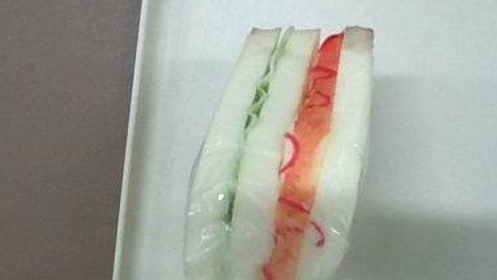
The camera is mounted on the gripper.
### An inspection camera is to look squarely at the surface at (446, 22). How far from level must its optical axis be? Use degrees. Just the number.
90

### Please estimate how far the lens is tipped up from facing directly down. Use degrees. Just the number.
9

